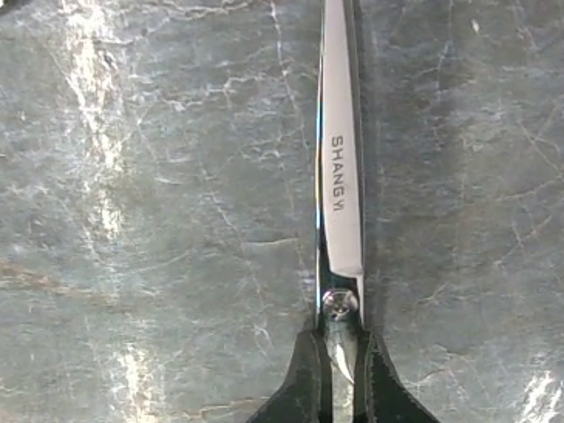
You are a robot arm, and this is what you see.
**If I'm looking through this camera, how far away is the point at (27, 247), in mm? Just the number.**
143

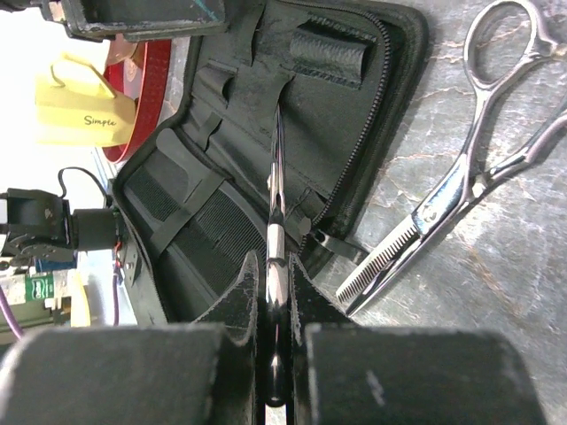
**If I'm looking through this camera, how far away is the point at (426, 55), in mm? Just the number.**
143

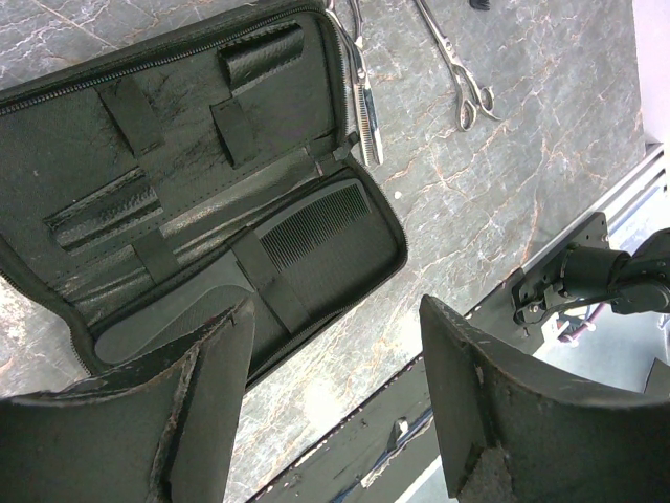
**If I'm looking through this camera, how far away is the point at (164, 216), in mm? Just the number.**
241

